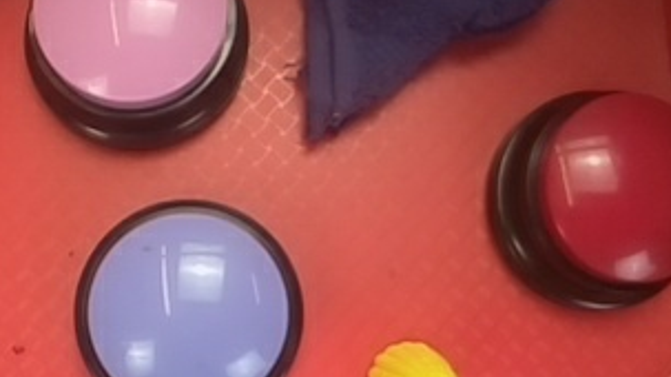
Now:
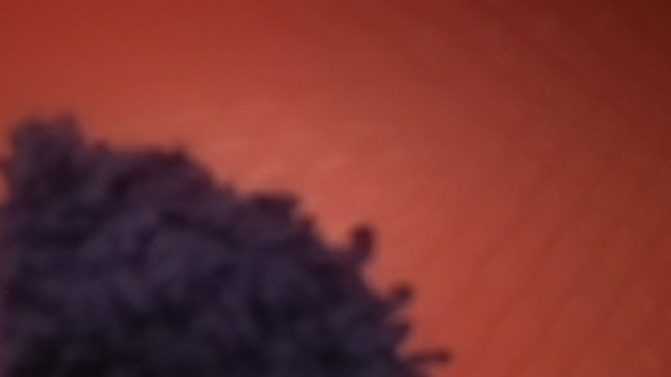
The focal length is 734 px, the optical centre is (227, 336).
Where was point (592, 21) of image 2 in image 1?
out of view
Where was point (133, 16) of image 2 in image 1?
out of view
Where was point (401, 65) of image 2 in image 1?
out of view
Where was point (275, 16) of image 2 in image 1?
out of view
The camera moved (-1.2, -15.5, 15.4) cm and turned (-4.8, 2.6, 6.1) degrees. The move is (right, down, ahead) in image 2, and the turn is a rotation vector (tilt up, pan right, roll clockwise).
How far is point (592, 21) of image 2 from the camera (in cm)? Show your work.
In image 1: out of view, so can't triangulate
Depth by eye ≈ 13.2 cm
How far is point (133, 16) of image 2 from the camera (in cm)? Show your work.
In image 1: out of view, so can't triangulate
Depth by eye ≈ 12.6 cm
